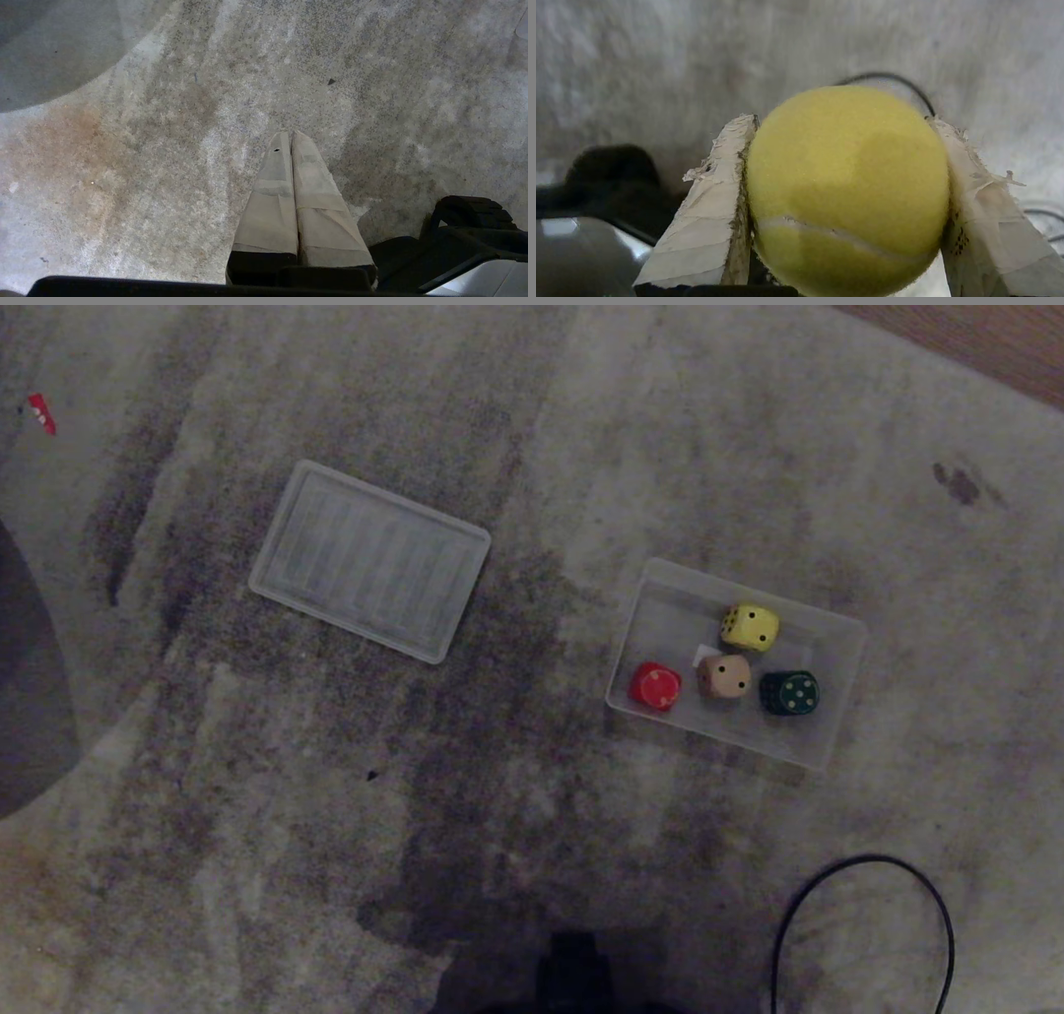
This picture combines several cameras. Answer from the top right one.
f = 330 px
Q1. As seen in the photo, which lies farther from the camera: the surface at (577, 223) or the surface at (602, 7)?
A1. The surface at (602, 7).

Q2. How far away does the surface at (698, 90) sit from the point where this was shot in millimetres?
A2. ~513 millimetres.

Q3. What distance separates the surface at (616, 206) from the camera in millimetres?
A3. ~315 millimetres.

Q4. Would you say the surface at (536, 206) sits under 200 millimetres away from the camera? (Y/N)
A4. N.

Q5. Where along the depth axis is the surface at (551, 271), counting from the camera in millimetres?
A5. ~322 millimetres.

